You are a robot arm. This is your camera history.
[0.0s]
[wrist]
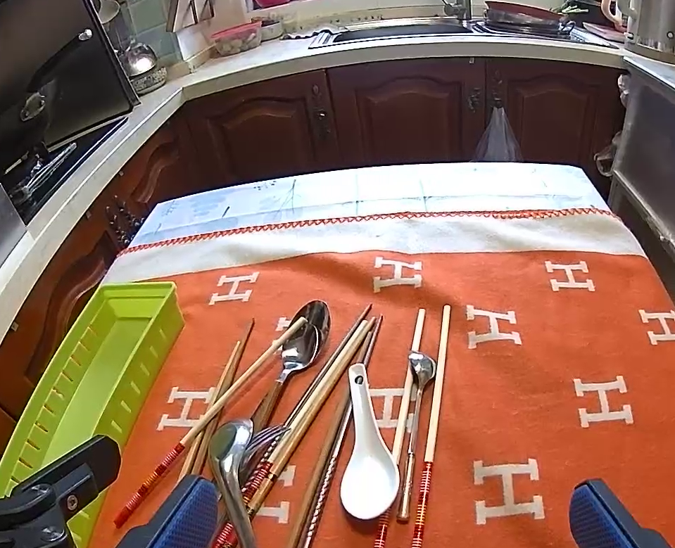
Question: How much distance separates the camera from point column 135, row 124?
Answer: 786mm

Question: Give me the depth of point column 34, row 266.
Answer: 484mm

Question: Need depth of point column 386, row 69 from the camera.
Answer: 926mm

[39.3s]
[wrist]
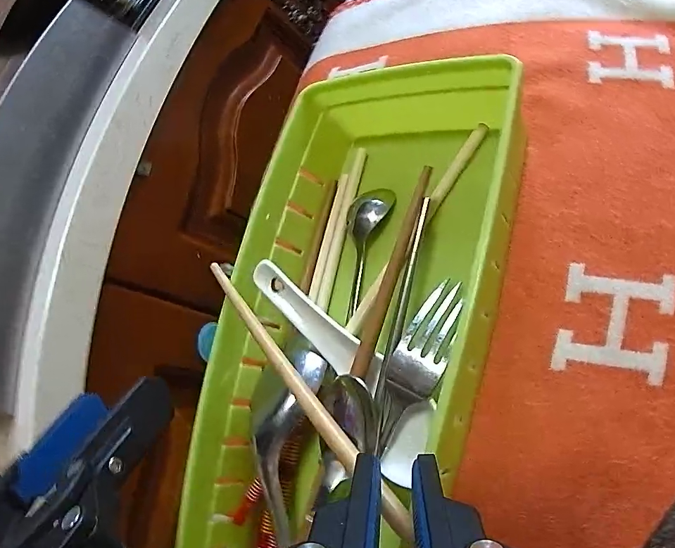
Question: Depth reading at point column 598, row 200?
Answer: 159mm

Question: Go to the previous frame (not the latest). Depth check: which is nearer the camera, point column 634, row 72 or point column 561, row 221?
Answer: point column 561, row 221

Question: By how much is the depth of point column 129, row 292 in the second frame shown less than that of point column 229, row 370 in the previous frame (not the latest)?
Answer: 48mm

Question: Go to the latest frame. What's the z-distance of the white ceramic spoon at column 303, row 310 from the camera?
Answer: 199mm

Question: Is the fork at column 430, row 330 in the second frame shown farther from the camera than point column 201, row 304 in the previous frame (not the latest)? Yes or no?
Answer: no

